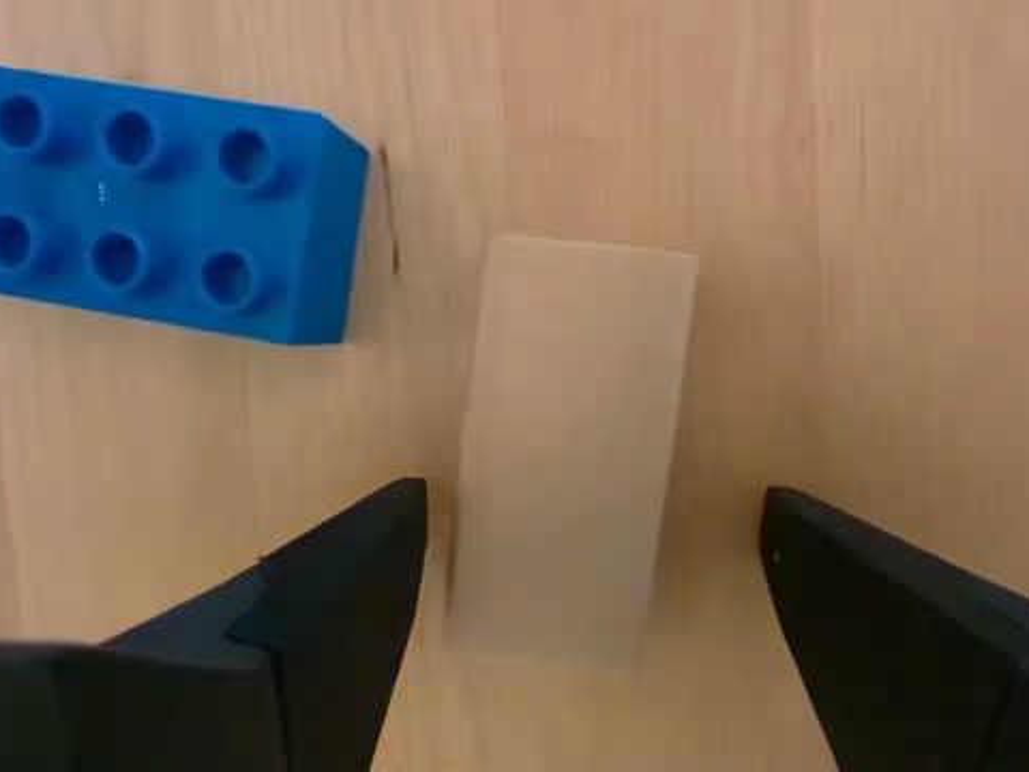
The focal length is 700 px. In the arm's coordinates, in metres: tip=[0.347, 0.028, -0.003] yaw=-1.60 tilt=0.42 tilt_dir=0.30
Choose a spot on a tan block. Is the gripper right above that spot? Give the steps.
Tan block: at (571, 438)
Where the gripper would land: (597, 513)
Offset right in the image ≈ -0.003 m
Offset up in the image ≈ 0.012 m
Image right, in the arm's axes = (cos(yaw), sin(yaw)) = (cos(-1.60), sin(-1.60)) = (-0.029, -1.000)
Image up, in the arm's axes = (-sin(yaw), cos(yaw)) = (1.000, -0.029)
Move = offset right * image right + offset up * image up = -0.003 * (-0.029, -1.000) + 0.012 * (1.000, -0.029) = (0.012, 0.003) m
New position = tip + move = (0.347, 0.028) + (0.012, 0.003) = (0.359, 0.031) m
Distance to move = sqrt(0.012^2 + 0.003^2) = 0.012 m
Lined up (within 0.02 m)? 0.012 < 0.02, so yes
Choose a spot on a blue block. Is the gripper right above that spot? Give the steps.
Blue block: at (112, 194)
Where the gripper would land: (597, 513)
Offset right in the image ≈ -0.063 m
Offset up in the image ≈ 0.045 m
Image right, in the arm's axes = (cos(yaw), sin(yaw)) = (cos(-1.60), sin(-1.60)) = (-0.029, -1.000)
Image up, in the arm's axes = (-sin(yaw), cos(yaw)) = (1.000, -0.029)
Move = offset right * image right + offset up * image up = -0.063 * (-0.029, -1.000) + 0.045 * (1.000, -0.029) = (0.047, 0.062) m
New position = tip + move = (0.347, 0.028) + (0.047, 0.062) = (0.394, 0.090) m
Distance to move = sqrt(0.047^2 + 0.062^2) = 0.078 m
Lined up (within 0.02 m)? 0.078 >= 0.02, so no
